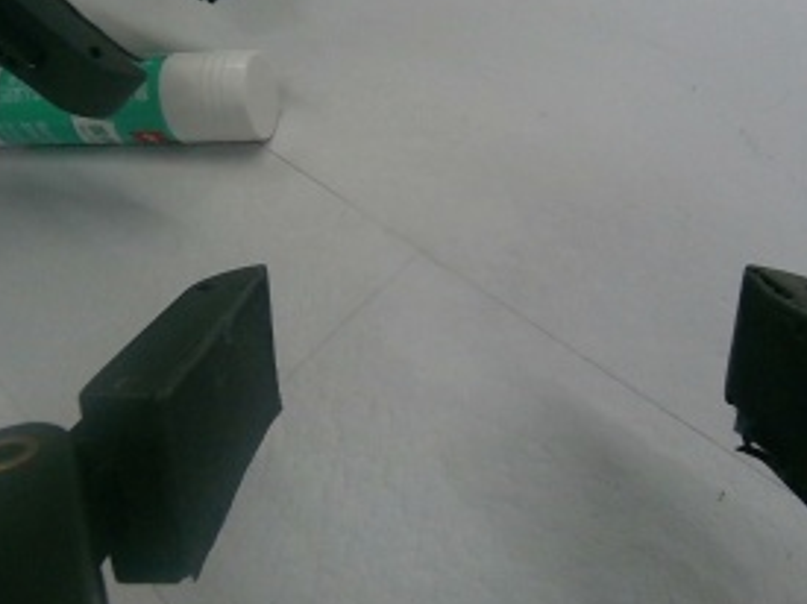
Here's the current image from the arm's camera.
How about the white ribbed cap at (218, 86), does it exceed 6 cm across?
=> No.
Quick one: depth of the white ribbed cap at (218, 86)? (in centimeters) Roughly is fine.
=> 18 cm.
